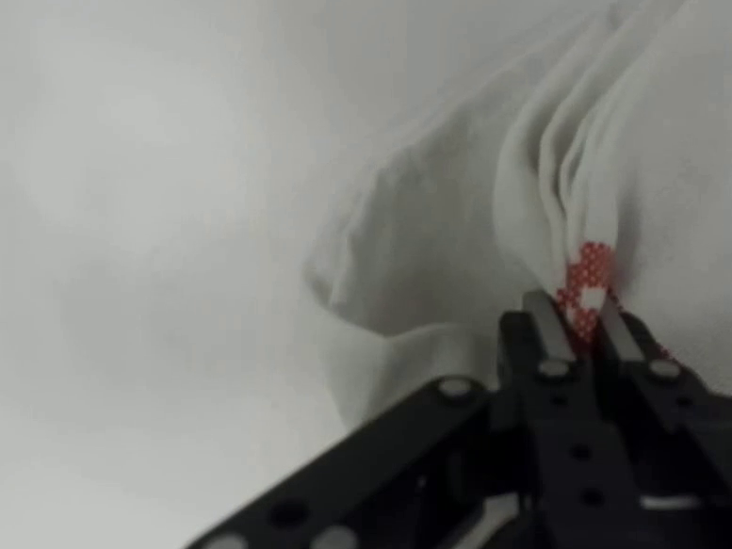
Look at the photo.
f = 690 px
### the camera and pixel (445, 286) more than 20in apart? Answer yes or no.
no

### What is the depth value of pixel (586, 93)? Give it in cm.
17.2cm

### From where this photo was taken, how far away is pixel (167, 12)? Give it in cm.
17.5cm

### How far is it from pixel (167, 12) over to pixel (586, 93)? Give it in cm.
10.6cm

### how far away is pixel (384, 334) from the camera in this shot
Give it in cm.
20.2cm

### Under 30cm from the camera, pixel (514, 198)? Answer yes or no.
yes

